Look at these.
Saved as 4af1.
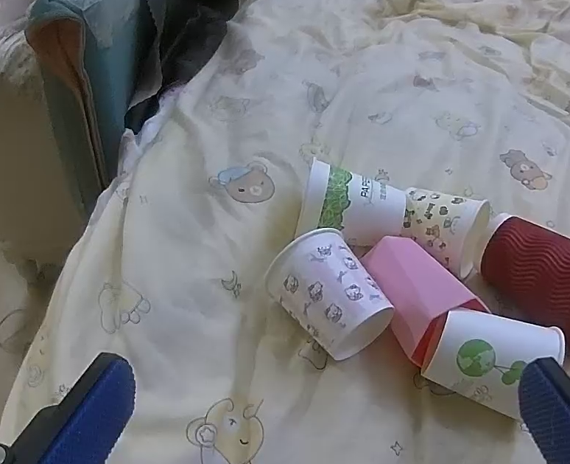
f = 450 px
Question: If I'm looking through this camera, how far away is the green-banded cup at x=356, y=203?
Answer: 0.354 m.

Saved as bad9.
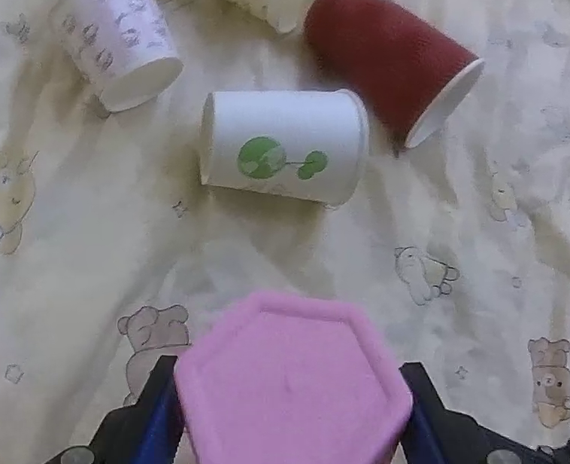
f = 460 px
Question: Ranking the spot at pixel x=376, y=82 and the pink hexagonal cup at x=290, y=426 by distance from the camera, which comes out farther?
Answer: The spot at pixel x=376, y=82.

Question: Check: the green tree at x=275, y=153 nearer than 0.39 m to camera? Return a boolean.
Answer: True

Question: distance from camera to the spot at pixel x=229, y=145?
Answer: 0.232 m.

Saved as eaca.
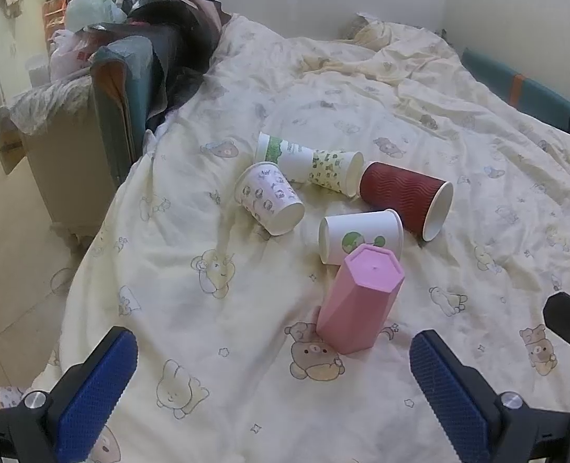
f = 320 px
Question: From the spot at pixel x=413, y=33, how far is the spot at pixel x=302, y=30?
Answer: 0.568 m.

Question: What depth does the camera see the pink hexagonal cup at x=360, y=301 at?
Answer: 0.249 m.

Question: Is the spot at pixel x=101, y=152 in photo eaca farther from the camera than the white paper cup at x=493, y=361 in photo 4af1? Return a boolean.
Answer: True

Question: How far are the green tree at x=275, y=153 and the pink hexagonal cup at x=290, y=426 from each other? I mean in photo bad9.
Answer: 0.172 m.

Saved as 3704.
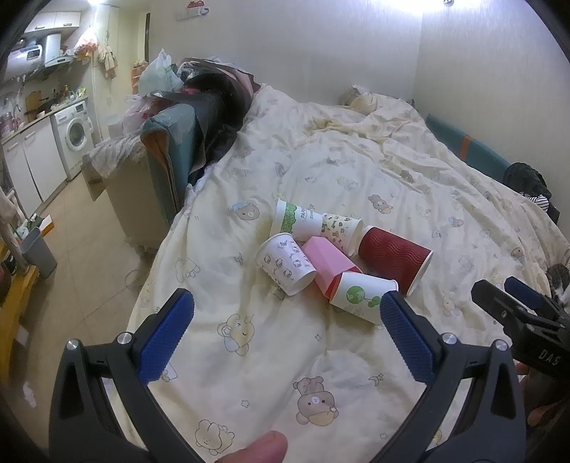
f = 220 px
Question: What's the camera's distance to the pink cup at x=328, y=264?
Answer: 0.303 m.

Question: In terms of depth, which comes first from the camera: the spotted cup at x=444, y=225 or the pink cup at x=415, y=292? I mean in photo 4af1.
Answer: The pink cup.

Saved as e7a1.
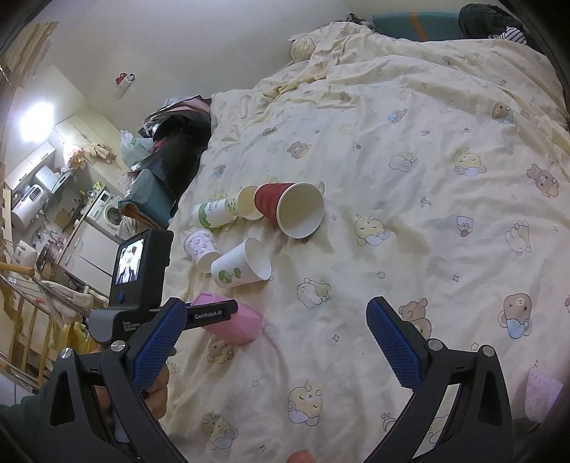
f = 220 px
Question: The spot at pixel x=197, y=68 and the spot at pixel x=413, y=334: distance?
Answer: 1.750 m.

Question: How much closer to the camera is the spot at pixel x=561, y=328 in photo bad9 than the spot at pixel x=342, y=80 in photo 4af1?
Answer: 0.264 m.

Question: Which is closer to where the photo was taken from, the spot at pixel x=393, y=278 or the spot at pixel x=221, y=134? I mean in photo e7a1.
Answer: The spot at pixel x=393, y=278.

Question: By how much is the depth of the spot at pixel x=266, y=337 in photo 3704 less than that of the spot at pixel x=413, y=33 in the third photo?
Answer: 0.949 m.

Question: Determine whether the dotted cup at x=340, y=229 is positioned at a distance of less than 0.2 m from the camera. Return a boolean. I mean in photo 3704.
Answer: False

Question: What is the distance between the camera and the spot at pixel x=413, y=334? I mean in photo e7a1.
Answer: 0.070 m.

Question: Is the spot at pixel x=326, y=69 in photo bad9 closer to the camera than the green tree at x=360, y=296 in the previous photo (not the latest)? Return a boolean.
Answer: False

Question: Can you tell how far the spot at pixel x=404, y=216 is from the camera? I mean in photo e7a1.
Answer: 0.267 m.

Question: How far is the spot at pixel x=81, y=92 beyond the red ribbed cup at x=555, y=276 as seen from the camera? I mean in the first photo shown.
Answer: 0.121 m.

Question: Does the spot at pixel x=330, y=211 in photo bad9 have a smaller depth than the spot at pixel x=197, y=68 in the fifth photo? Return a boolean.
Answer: True

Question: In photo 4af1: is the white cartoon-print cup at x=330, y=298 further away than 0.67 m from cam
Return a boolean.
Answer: False

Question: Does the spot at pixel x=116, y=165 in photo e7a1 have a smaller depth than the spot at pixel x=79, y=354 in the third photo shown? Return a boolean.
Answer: False

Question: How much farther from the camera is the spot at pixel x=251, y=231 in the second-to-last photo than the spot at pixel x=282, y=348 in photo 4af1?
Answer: 0.052 m.

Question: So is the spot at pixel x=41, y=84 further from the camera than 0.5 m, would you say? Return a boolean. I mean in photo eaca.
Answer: True

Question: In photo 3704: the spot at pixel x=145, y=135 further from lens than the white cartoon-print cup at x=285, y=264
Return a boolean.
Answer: True

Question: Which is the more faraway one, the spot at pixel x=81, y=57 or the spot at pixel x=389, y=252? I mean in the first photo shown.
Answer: The spot at pixel x=81, y=57.

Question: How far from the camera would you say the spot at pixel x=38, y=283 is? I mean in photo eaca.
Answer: 0.849 m.

